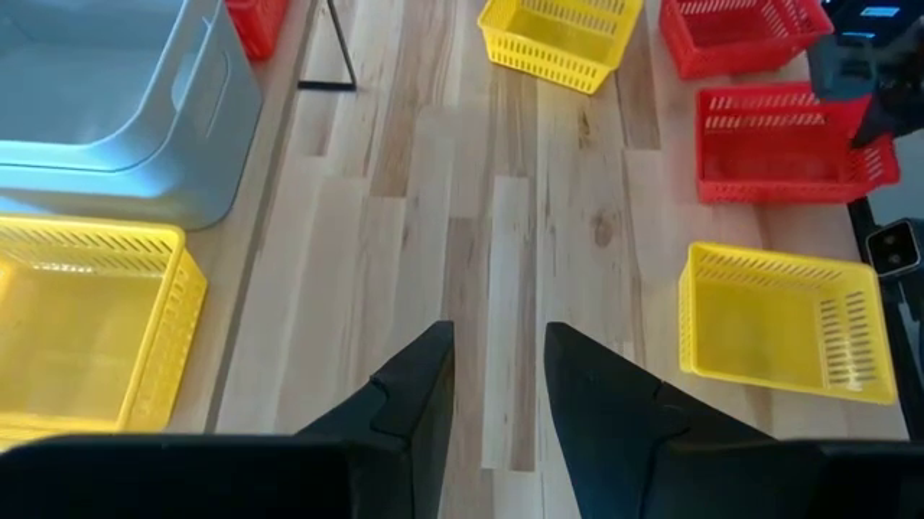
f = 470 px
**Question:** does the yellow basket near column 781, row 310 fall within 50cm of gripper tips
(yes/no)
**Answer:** yes

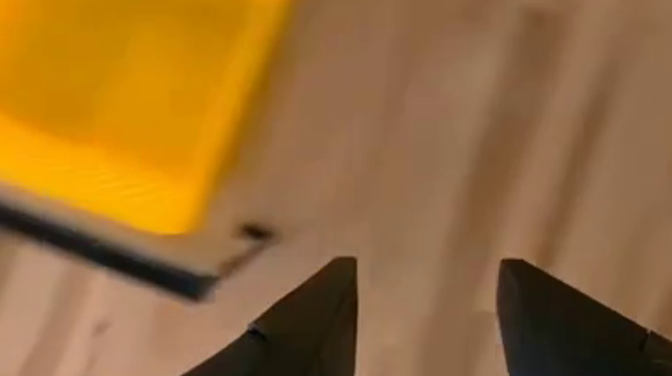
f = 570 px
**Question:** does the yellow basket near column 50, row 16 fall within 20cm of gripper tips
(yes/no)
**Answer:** no

